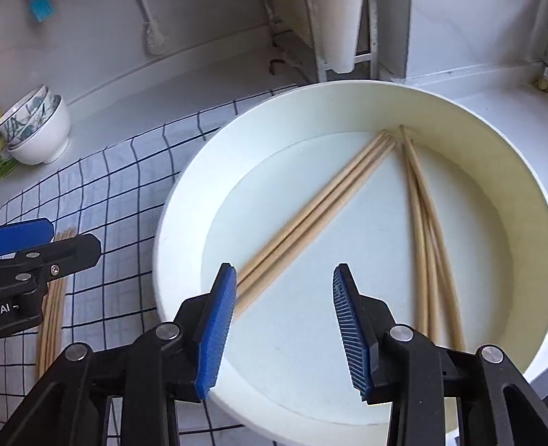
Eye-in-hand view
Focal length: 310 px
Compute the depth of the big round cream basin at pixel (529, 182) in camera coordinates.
17.8 cm.
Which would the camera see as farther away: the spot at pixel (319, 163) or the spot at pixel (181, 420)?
The spot at pixel (319, 163).
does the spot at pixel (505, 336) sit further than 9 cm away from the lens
Yep.
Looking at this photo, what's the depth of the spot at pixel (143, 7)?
37.2 cm.
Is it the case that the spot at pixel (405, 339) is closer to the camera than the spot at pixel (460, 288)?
Yep.
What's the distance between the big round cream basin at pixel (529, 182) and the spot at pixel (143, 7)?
55.0 cm.
